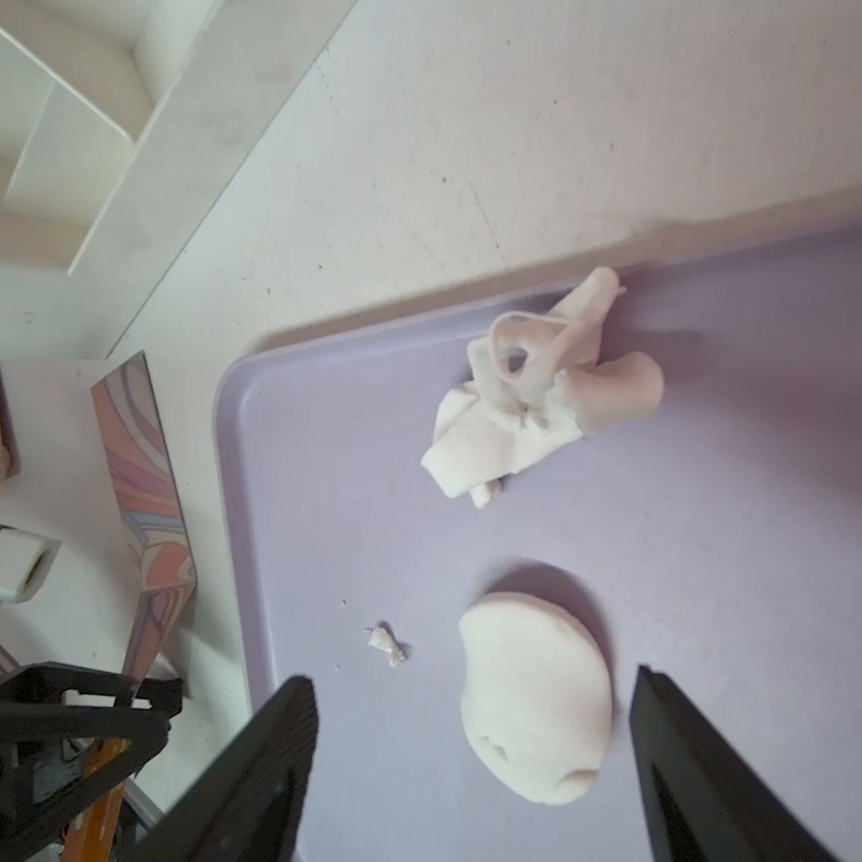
Question: Which way, rightward or leftward in the camera's view, must the dumpling wrapper at (x=537, y=697) be slid to knock into the tiny white crumb at (x=386, y=646)?
Answer: Leftward

Question: Suppose the tiny white crumb at (x=386, y=646) and the dumpling wrapper at (x=537, y=697) swapped spots. In the image, which side of the dumpling wrapper at (x=537, y=697) would the tiny white crumb at (x=386, y=646) then be on: right or left?
Answer: Right

